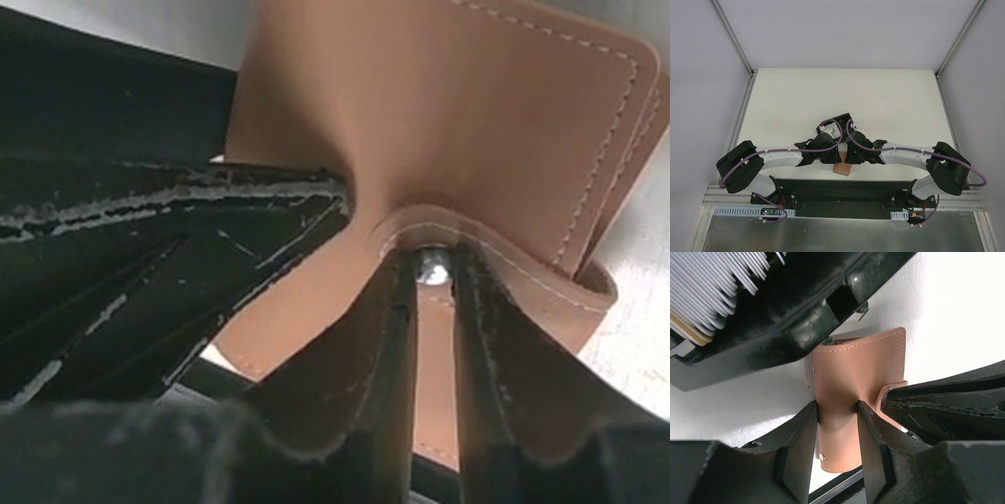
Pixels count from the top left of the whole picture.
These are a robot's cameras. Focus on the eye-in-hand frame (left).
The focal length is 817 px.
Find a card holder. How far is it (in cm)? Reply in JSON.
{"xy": [441, 82], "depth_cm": 13.6}
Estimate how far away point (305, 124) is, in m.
0.150
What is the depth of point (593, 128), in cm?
13.3
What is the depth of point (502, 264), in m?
0.145
